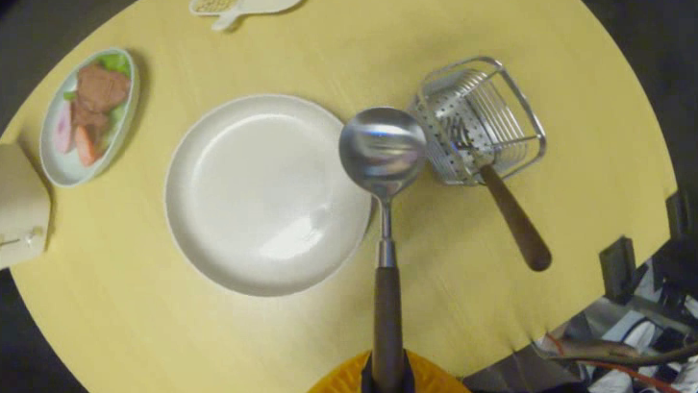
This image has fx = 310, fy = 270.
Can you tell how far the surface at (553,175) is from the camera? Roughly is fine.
308 millimetres

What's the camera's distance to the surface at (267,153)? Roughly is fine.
303 millimetres

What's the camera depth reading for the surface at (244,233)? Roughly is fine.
300 millimetres

